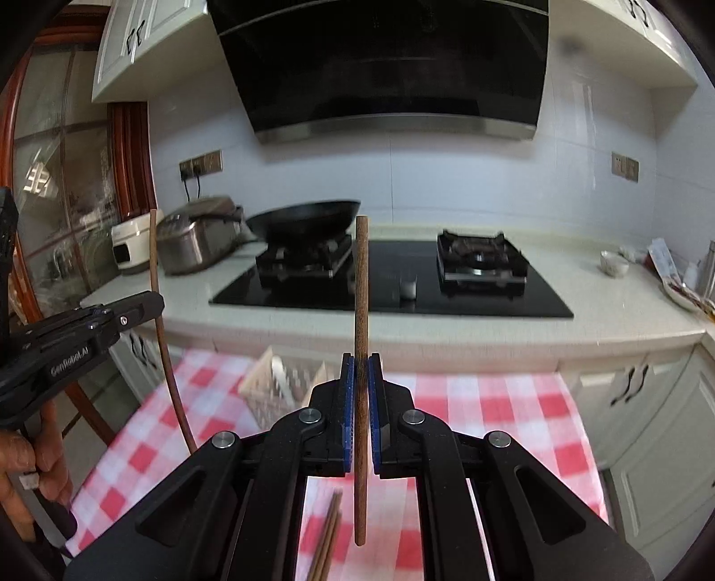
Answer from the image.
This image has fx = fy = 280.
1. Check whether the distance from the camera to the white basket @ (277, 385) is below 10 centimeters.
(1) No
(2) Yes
(1)
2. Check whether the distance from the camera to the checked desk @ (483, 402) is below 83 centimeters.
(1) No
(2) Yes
(2)
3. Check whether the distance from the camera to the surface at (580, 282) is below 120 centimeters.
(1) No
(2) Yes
(2)
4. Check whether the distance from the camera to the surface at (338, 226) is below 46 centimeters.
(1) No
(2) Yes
(1)
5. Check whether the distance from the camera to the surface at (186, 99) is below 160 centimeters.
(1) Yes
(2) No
(1)
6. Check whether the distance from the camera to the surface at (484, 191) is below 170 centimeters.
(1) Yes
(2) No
(1)
